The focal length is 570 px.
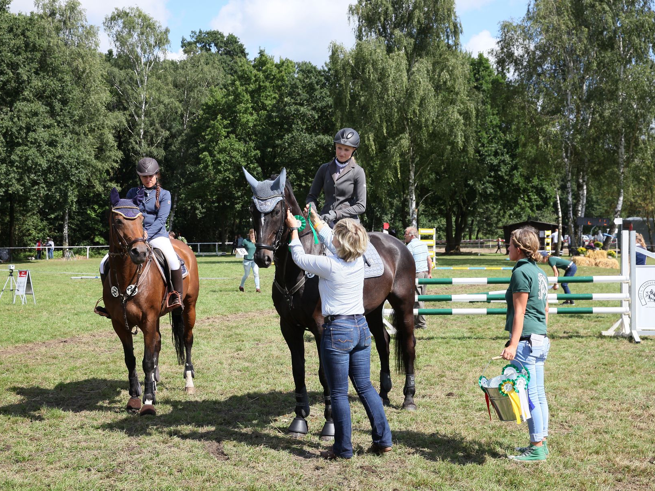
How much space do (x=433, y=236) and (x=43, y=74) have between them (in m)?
29.3

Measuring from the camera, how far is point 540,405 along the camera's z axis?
5.02m

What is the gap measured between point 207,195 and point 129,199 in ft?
144

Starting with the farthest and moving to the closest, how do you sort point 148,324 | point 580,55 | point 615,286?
point 580,55, point 615,286, point 148,324

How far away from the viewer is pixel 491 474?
15.6 ft

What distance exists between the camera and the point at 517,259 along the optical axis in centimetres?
511

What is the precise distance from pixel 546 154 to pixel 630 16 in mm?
8789

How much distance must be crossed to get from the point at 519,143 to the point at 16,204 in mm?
36859

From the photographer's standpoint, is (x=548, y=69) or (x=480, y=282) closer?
(x=480, y=282)

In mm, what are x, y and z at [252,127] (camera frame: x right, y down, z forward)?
(-6649, -10418, 50161)

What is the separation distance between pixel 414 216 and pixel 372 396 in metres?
33.8

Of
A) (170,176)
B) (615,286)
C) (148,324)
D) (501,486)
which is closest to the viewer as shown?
(501,486)

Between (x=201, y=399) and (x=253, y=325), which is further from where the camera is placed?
(x=253, y=325)

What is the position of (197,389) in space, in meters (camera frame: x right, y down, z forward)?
(-1.75, 1.94, 7.63)

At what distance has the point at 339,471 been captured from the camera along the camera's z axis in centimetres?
487

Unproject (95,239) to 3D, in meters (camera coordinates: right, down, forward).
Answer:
(-21.52, -0.58, 52.67)

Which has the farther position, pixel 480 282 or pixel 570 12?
pixel 570 12

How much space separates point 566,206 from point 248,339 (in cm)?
7217

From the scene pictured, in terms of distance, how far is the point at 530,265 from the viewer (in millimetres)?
4956

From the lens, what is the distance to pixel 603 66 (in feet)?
108

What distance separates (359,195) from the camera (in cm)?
632

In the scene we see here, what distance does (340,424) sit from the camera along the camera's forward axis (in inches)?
196

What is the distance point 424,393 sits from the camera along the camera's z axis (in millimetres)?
7306
